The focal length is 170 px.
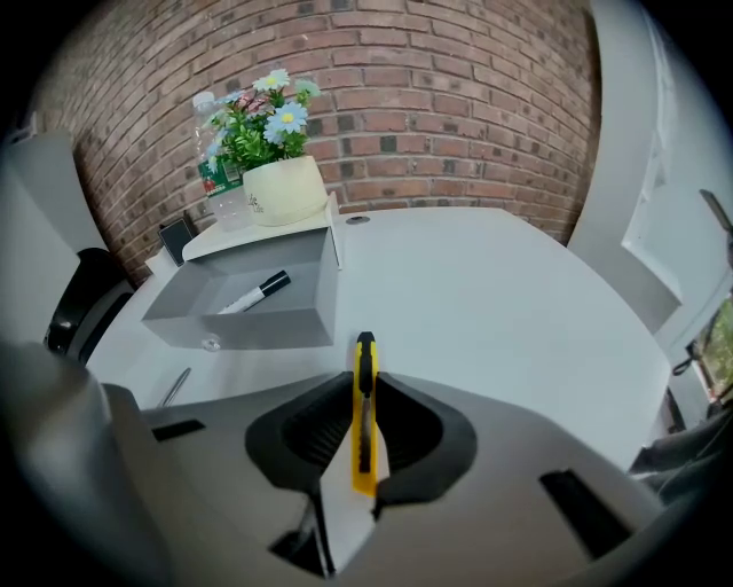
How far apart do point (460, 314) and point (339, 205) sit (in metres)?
0.426

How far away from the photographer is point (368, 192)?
0.438m

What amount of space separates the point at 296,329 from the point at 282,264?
5.86 inches

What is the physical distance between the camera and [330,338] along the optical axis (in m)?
0.146

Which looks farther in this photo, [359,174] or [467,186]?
[467,186]

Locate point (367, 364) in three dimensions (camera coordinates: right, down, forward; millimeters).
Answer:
(-1, 55, 121)

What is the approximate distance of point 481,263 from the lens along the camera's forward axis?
0.778 feet

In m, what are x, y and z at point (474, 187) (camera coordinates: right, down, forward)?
(0.333, -0.320, 0.446)

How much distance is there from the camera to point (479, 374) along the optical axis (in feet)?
0.399

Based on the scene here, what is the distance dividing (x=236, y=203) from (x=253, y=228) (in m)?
0.057

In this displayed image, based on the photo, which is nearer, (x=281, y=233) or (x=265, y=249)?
(x=281, y=233)

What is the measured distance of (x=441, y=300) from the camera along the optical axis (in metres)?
0.188

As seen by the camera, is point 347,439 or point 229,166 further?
point 229,166

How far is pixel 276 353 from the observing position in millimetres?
151

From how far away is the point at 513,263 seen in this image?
0.760 feet

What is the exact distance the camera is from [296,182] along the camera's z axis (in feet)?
0.602

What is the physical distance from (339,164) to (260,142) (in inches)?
11.77
